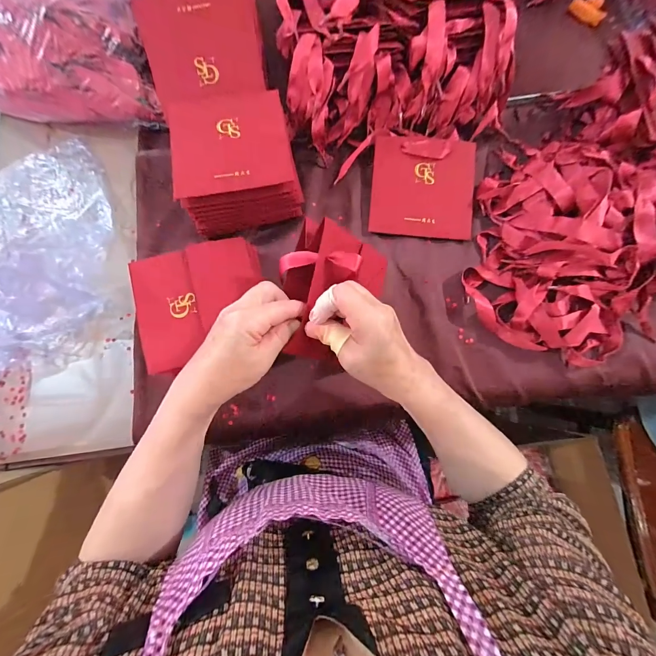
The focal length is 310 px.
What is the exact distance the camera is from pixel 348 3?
0.401 meters

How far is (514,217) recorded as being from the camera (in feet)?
1.372

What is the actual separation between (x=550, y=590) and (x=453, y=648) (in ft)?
0.320

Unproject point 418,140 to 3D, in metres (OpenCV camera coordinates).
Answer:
(0.127, -0.262, 0.439)

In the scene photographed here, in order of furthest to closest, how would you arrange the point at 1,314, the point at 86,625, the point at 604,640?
the point at 1,314, the point at 86,625, the point at 604,640

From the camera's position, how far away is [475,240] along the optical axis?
43.3 cm

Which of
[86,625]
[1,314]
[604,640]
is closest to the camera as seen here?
[604,640]

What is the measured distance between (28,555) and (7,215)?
1.444 feet

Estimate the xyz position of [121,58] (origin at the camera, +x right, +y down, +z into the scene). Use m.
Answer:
(-0.268, -0.349, 0.407)

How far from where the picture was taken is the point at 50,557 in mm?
398

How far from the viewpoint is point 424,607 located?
19.4cm

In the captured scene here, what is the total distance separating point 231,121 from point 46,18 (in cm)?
24.0

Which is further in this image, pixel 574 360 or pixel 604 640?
pixel 574 360

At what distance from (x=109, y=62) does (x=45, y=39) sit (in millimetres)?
64

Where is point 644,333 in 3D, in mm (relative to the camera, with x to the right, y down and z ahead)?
(409, 8, 405)

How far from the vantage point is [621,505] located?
0.707 metres

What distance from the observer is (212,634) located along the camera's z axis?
0.189 m

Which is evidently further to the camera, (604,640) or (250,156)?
(250,156)

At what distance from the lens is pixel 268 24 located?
1.615ft

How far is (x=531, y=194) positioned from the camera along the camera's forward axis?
0.406m

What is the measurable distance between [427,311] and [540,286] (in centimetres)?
13.5

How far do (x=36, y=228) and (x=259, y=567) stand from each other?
50.5cm

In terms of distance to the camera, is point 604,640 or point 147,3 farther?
point 147,3
